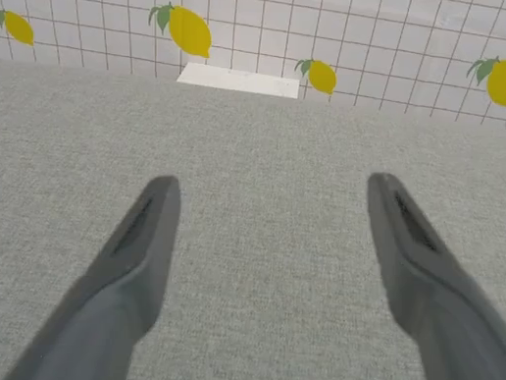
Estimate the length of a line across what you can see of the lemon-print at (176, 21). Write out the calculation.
Actual span ≈ 12.0 cm
Endpoints: (159, 6), (209, 48)
Span in pixels = sqrt((209 - 159)^2 + (48 - 6)^2) = 65 px
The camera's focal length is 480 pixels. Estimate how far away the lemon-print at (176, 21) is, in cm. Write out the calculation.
Distance from the camera = focal length * actual span / span in pixels = 480 * 12.0 / 65 = 88.6 cm
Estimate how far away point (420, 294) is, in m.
0.085
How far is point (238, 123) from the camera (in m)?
0.355
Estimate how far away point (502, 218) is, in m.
0.285
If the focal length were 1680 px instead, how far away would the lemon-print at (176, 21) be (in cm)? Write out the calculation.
Distance from the camera = focal length * actual span / span in pixels = 1680 * 12.0 / 65 = 310.2 cm
